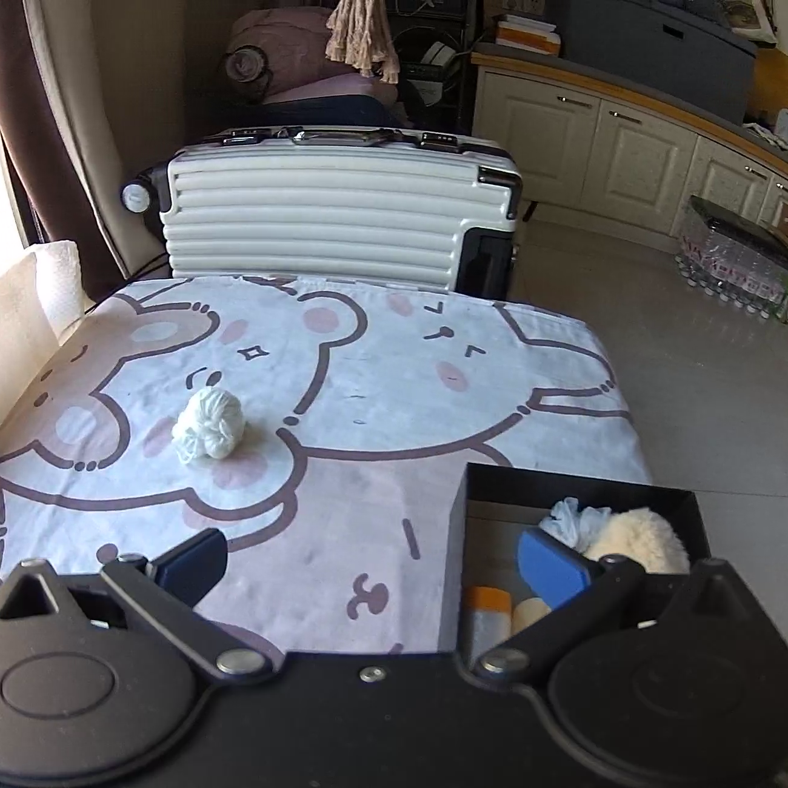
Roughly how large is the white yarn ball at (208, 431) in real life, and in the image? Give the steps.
Real span ~ 6.1 cm
Endpoints: (203, 388), (212, 457)
Span in pixels = sqrt((212 - 203)**2 + (457 - 388)**2) = 70 px
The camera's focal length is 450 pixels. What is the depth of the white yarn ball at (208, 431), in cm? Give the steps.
Depth = focal length * real span / span in pixels = 450 * 6.1 / 70 = 39.2 cm
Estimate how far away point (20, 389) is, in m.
0.464
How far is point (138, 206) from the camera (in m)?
0.531
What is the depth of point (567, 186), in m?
1.182
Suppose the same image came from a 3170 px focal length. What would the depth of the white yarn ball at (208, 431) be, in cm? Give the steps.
Depth = focal length * real span / span in pixels = 3170 * 6.1 / 70 = 276.2 cm
